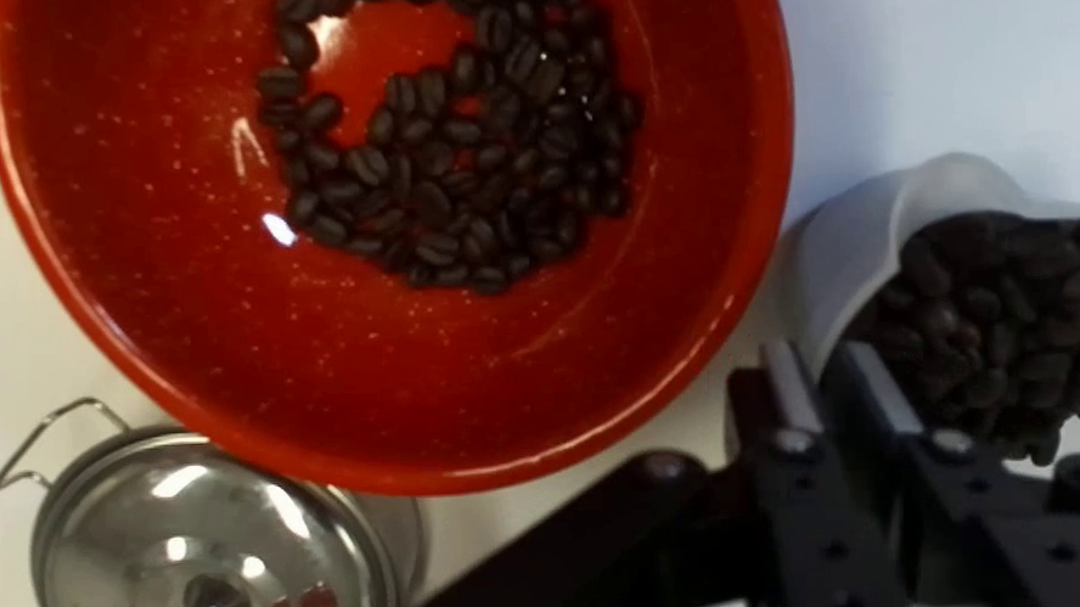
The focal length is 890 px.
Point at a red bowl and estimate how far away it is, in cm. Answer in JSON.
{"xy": [388, 388], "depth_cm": 22.0}
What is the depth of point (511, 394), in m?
0.213
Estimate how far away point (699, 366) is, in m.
0.190
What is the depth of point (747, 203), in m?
0.182
